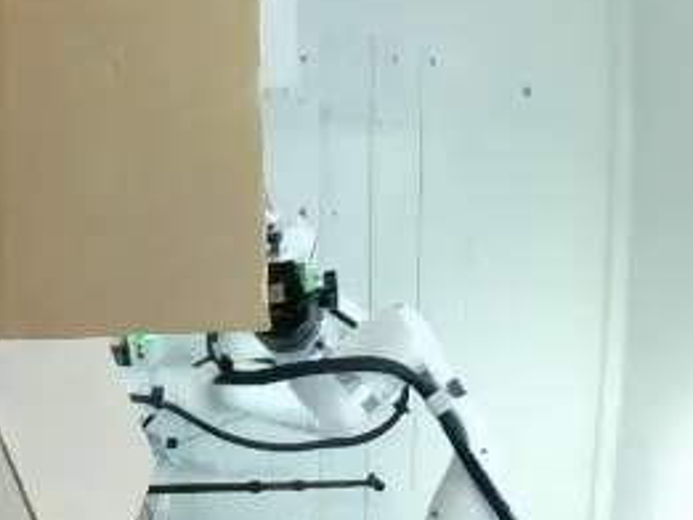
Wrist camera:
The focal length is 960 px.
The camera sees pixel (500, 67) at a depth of 3.28 m.
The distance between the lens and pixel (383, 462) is 3.36 m.
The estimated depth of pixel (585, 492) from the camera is 3.52 m.
